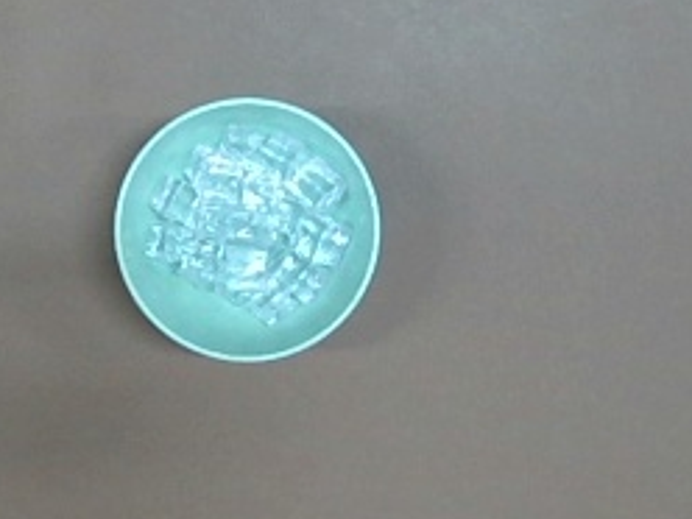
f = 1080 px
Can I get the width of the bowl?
13.5 centimetres
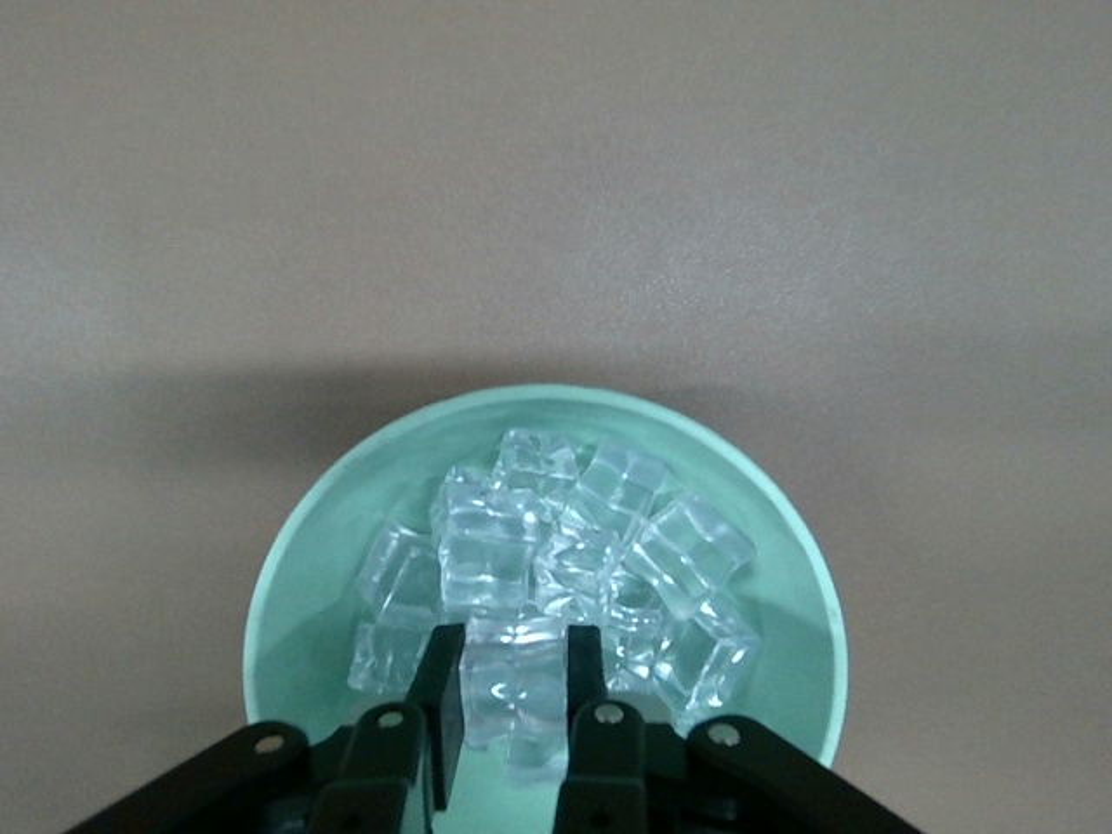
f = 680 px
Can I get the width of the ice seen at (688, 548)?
2.5 centimetres
